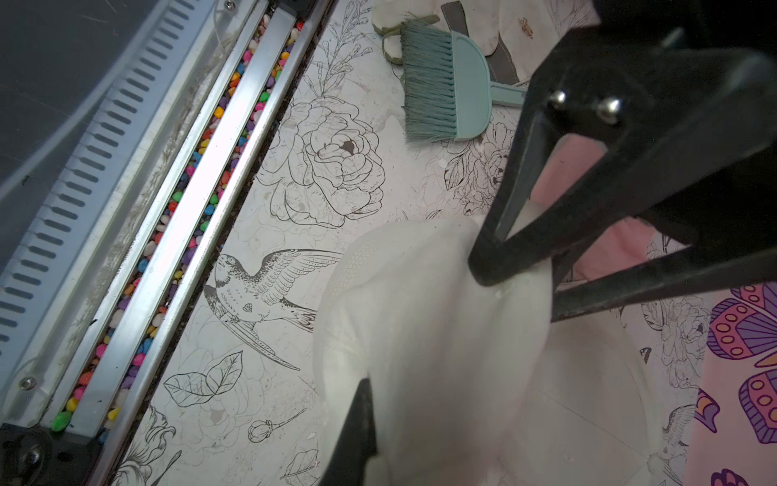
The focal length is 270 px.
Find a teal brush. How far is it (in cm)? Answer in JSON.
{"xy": [451, 92], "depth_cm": 31.8}
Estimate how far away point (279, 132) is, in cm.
28.4
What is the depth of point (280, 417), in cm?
26.7
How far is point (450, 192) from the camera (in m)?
0.332
